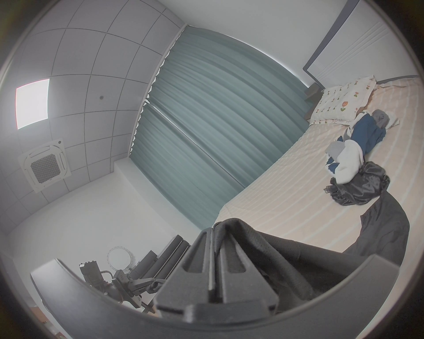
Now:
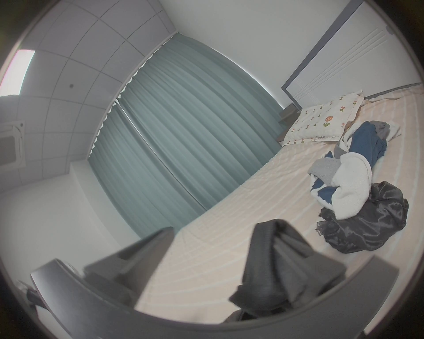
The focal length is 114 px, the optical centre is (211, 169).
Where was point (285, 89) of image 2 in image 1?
[307, 70]
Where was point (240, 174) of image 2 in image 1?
[272, 152]
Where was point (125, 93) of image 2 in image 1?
[153, 92]
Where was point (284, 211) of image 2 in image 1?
[308, 181]
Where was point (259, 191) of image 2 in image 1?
[290, 167]
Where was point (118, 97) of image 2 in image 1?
[147, 97]
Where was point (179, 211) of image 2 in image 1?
[219, 189]
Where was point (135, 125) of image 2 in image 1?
[170, 120]
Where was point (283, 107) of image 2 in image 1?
[308, 86]
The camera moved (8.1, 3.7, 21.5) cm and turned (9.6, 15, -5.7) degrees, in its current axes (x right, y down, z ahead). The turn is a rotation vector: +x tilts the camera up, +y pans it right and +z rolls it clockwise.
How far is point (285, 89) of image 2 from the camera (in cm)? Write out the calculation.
Same point in image 1: (307, 70)
Lens distortion: too large to triangulate
Depth by eye ≈ 88.0 cm
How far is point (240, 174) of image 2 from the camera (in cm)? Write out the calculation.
Same point in image 1: (272, 152)
Lens distortion: too large to triangulate
Depth by eye ≈ 145.8 cm
